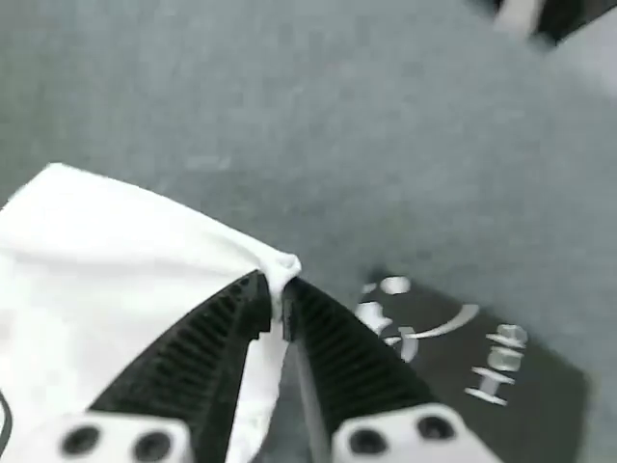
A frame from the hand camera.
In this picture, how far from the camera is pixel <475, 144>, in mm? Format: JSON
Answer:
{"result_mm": 296}
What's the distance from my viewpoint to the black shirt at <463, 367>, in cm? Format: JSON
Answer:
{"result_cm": 26.0}
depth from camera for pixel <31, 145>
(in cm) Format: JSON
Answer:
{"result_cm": 24.2}
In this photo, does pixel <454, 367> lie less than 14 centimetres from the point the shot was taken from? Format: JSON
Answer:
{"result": false}
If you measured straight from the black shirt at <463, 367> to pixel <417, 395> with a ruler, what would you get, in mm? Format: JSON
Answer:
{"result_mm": 195}
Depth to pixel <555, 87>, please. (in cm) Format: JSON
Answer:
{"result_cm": 31.1}
